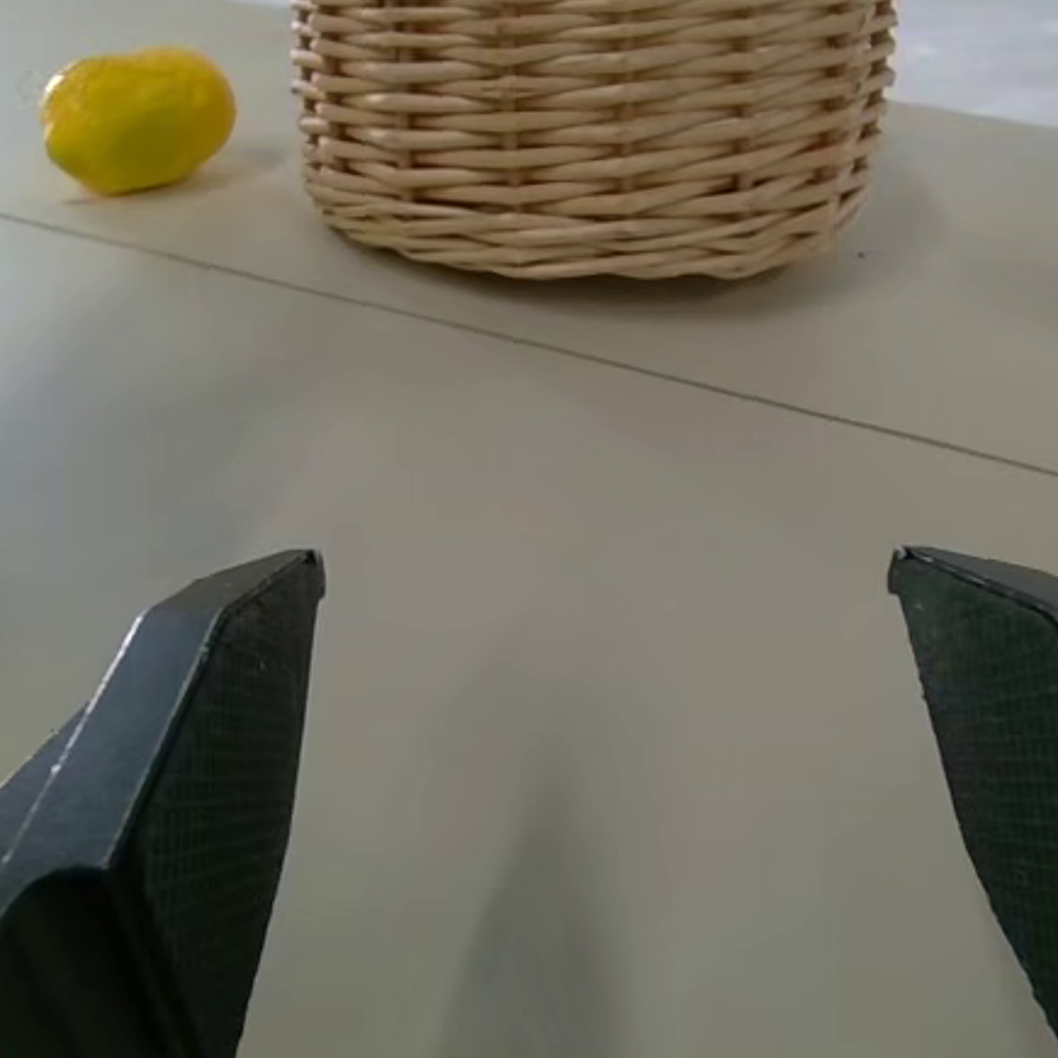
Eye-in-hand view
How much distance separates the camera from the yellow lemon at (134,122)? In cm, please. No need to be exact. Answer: 34 cm.
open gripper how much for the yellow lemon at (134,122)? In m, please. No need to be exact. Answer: Close to 0.05 m.
